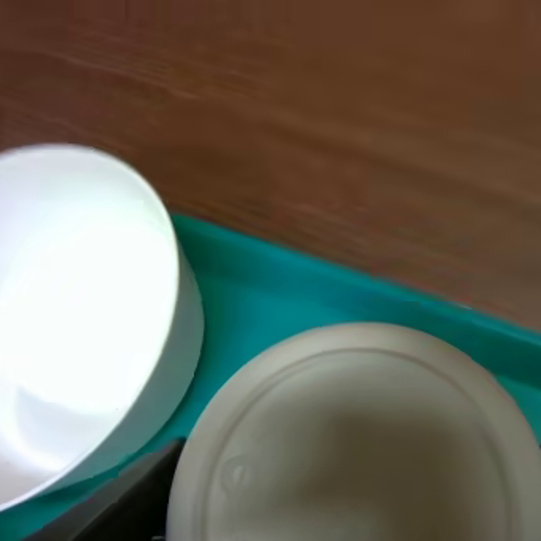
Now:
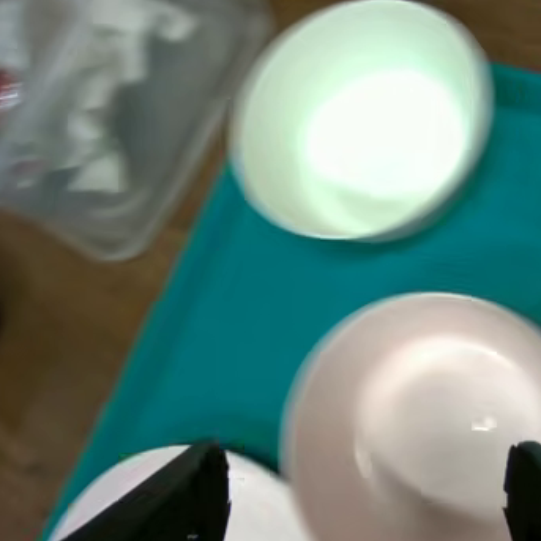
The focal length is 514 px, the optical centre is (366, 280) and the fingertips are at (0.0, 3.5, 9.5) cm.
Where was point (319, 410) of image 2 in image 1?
out of view
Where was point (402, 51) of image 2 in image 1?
[92, 211]
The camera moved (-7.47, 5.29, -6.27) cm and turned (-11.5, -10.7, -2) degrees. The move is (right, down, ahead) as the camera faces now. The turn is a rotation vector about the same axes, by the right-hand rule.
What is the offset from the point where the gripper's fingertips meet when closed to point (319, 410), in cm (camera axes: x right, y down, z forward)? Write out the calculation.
Match in image 1: out of view, so can't triangulate
Estimated depth ≈ 22.8 cm
Right of the camera = (x − centre x) × depth / focal length = (319 − 366) × 22.8 / 514 = -2.1 cm
Down from the camera = (y − centre y) × depth / focal length = (410 − 280) × 22.8 / 514 = 5.8 cm
From the fingertips = (right, down, depth) − fingertips = (-2.1, 5.8, 22.8) − (0.0, 3.5, 9.5) = (-2.1, 2.3, 13.3) cm
Would the fingertips close on that exact spot? no
